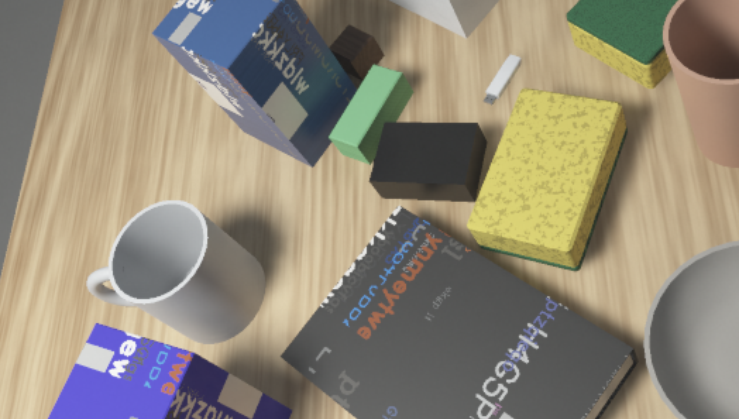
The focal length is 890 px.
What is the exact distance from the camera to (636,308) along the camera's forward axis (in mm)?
539

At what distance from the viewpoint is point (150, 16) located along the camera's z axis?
839mm

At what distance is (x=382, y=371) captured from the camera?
55.6cm

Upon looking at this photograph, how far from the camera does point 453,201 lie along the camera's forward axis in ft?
2.043

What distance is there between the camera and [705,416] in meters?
0.481

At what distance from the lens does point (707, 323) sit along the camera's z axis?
0.513 metres

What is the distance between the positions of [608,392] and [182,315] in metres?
0.280

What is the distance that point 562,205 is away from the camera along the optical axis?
1.809 feet

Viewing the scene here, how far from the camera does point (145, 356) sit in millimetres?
506

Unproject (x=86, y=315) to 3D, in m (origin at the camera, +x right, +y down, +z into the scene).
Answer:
(-0.218, 0.082, 0.701)

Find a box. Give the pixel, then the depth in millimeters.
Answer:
(258,59), 595 millimeters

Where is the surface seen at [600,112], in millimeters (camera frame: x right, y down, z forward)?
(151, -64, 571)

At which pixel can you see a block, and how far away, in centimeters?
(371,113), 65.0 centimeters
